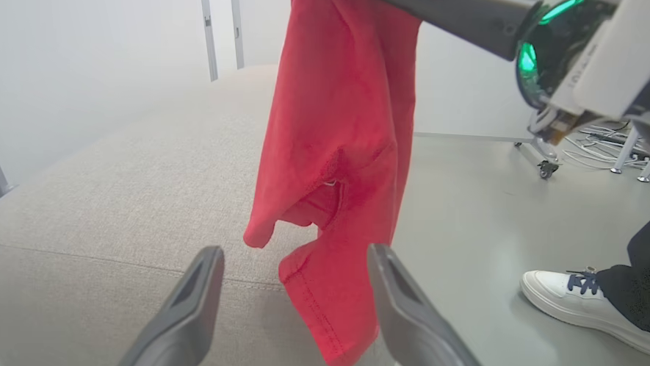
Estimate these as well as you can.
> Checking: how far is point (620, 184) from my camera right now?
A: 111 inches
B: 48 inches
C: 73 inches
B
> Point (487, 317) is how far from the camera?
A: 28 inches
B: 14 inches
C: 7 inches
A
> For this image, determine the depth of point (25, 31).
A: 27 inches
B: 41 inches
A
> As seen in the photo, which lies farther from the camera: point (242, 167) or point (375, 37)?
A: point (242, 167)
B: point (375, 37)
A
